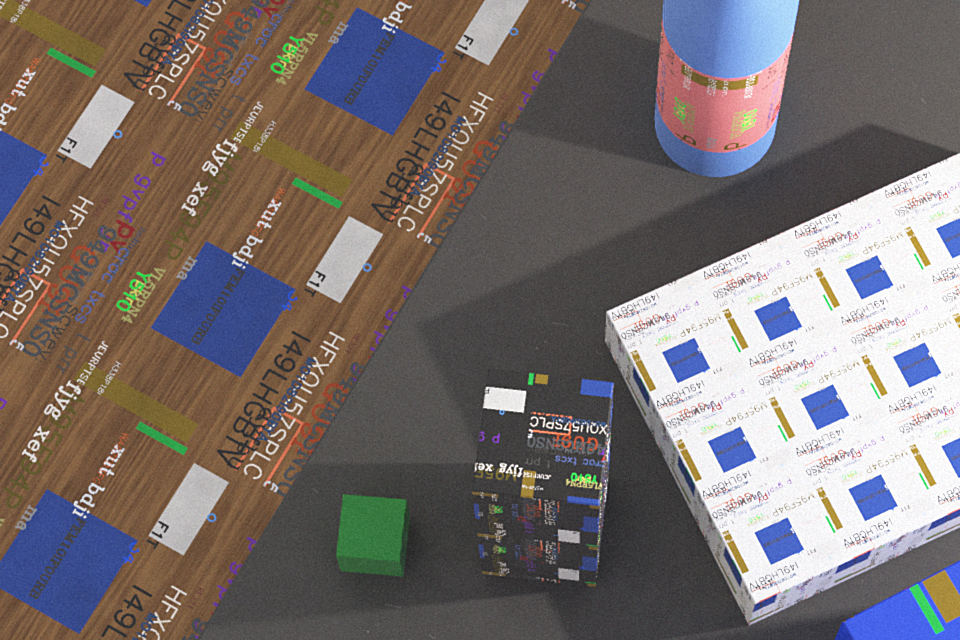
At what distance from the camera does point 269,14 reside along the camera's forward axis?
2477 mm

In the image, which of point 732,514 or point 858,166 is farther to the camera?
point 858,166

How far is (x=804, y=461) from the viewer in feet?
5.182

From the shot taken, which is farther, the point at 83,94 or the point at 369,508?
the point at 83,94

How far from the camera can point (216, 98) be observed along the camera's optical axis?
245.1cm

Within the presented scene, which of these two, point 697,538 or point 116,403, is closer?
point 697,538

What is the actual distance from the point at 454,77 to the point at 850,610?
95.9 centimetres

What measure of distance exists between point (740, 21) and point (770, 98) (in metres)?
0.114

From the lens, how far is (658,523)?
5.343 ft

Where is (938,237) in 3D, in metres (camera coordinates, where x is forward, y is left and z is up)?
(1.622, -0.273, 0.049)

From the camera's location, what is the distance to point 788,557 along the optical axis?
1561mm

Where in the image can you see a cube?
[373, 535]

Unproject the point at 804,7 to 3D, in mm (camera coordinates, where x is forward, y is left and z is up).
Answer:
(1736, -207, 199)

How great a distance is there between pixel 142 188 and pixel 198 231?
0.217ft

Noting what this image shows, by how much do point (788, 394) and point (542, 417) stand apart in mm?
199

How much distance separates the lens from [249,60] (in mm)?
2462

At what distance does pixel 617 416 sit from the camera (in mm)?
1651

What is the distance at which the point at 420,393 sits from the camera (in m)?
1.660
